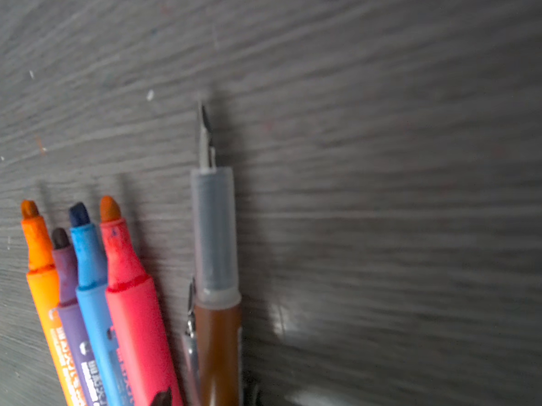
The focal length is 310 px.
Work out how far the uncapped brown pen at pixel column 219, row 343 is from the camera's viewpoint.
Roughly 7.6 centimeters

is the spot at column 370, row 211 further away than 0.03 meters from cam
Yep

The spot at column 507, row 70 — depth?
Roughly 5.7 centimeters

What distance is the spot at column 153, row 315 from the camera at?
Roughly 9.0 centimeters

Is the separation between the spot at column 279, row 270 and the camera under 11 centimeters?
Yep

